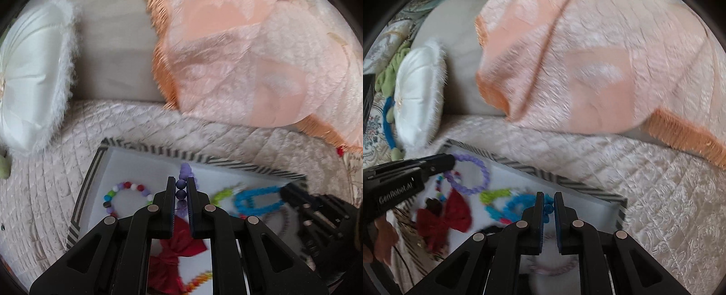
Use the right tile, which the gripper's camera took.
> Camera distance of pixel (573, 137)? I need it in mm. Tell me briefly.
Maybe 241mm.
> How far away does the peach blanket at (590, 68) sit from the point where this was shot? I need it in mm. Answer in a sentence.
It's 156mm away.
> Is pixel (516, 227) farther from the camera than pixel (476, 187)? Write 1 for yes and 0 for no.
0
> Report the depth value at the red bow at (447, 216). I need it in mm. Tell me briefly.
Roughly 156mm.
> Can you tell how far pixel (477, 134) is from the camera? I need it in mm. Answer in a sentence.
The camera is 304mm from pixel (477, 134).
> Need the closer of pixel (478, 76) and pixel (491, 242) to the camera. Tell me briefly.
Looks like pixel (491, 242).
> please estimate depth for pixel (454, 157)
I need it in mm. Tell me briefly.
147mm, roughly.
